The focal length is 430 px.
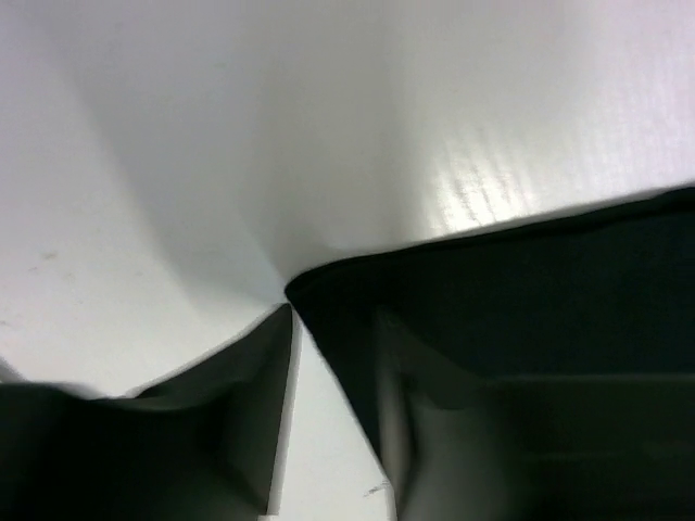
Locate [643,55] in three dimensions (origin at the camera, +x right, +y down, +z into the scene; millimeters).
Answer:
(75, -54, 107)

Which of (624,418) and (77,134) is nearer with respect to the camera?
(624,418)

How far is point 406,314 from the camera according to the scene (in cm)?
14.8

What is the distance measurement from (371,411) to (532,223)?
0.323 feet

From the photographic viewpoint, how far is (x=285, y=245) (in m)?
0.14

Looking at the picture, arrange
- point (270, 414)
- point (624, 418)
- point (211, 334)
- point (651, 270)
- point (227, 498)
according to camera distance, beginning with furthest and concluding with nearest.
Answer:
point (211, 334) → point (651, 270) → point (270, 414) → point (227, 498) → point (624, 418)

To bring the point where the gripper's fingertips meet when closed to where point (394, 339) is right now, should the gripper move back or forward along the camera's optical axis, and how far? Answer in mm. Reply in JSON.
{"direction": "back", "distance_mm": 43}

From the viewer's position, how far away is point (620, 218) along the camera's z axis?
127 mm

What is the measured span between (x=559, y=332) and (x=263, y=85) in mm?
124

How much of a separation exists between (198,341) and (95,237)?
5.3 cm

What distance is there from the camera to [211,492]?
2.67 inches

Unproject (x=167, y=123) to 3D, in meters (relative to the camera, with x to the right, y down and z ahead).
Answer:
(-0.054, -0.042, 0.124)

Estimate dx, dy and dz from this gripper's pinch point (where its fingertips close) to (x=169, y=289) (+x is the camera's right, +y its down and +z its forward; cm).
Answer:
(-6.0, -0.8, 0.5)

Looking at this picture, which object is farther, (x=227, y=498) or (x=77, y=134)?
(x=77, y=134)

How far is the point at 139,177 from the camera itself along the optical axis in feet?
0.44

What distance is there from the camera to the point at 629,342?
0.15 metres

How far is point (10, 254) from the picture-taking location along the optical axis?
0.499ft

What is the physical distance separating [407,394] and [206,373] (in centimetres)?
4.0

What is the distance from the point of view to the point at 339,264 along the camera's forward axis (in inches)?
5.62

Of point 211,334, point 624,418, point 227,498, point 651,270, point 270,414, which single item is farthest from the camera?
point 211,334

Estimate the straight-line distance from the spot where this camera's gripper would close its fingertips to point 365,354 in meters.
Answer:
0.02

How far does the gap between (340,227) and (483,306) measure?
2.18 inches

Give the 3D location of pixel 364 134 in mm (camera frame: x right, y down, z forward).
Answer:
(4, -38, 122)

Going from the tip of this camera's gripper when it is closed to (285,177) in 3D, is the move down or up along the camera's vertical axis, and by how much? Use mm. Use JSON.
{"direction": "up", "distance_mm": 44}

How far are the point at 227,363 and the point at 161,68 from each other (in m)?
0.08

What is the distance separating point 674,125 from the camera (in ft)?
0.37
